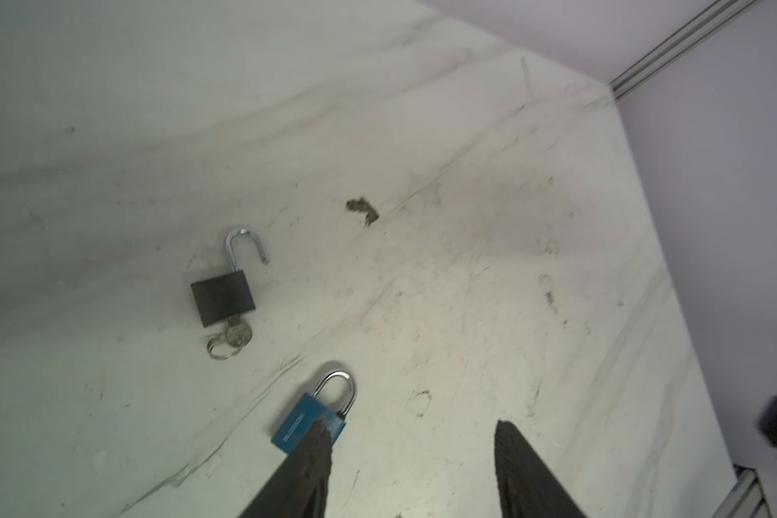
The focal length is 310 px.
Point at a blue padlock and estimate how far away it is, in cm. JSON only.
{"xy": [308, 410], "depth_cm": 21.2}
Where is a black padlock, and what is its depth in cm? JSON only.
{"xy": [223, 297], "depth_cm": 20.7}
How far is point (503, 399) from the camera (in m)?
0.312
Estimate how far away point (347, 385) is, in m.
0.242
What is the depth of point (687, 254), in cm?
58.6
